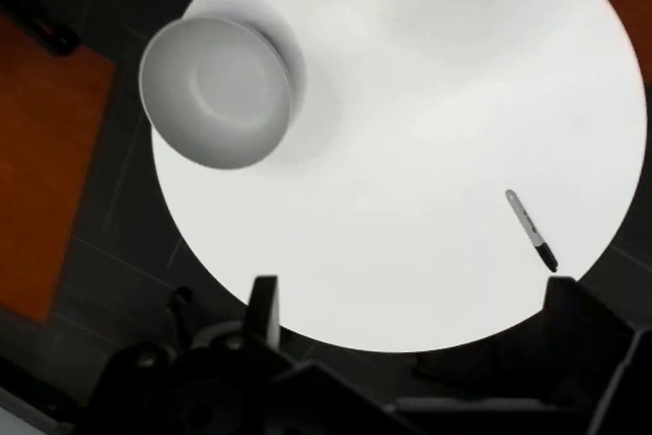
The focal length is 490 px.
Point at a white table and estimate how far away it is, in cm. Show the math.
Pixel: (394, 230)
Endpoints: (157, 173), (638, 173)
Size in pixels = 638 − 157 = 481 px
True size ≈ 59.8 cm
Distance = focal length × true size / size in pixels = 490 × 59.8 / 481 = 60.9 cm
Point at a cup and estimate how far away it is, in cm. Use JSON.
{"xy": [173, 96], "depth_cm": 57.7}
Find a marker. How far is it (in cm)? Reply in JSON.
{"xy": [532, 228], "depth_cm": 62.6}
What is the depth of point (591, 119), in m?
0.545
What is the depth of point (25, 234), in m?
1.723
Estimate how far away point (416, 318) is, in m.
0.740
